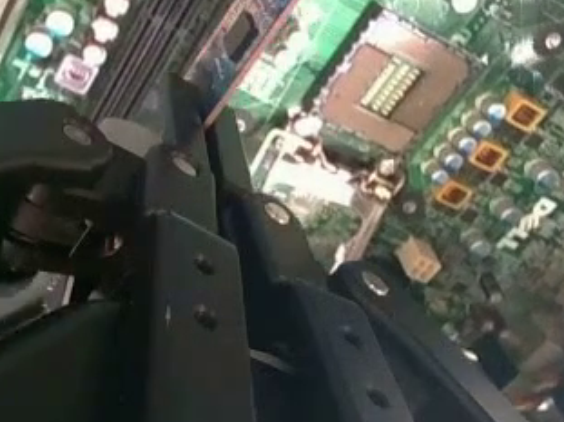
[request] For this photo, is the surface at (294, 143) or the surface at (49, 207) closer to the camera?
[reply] The surface at (49, 207)
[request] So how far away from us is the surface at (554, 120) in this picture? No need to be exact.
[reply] ~26 centimeters
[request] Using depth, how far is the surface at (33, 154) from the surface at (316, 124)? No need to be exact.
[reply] ~16 centimeters
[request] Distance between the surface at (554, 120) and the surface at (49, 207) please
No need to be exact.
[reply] ~21 centimeters
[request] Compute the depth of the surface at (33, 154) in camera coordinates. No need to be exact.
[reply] ~10 centimeters
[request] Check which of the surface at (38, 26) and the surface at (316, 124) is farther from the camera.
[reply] The surface at (316, 124)
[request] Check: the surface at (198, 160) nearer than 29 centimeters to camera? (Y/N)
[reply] Y
